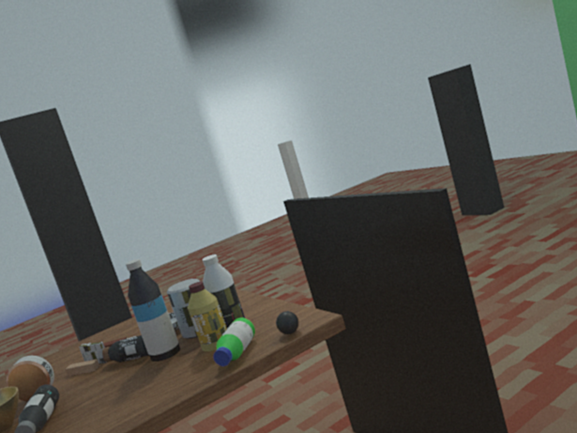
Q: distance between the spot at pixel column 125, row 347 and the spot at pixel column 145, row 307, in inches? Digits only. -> 4.7
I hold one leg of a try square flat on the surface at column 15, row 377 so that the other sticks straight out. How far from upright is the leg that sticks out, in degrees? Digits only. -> 90
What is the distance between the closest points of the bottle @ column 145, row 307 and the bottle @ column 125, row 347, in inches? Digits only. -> 0.3
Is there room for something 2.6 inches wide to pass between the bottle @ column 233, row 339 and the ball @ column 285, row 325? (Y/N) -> N
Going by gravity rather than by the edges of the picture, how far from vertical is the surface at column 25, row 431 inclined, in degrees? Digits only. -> 0
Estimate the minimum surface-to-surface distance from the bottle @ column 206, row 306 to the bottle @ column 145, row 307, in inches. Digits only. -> 2.1
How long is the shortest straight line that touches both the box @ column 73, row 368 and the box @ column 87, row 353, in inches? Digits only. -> 0.5
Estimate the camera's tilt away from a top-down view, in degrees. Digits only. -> 80
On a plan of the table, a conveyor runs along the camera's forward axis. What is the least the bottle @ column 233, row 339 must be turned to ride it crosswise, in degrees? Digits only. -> 75
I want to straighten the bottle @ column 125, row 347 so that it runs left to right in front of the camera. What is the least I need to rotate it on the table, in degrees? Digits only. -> 3
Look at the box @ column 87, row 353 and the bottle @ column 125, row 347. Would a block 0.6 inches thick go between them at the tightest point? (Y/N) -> N
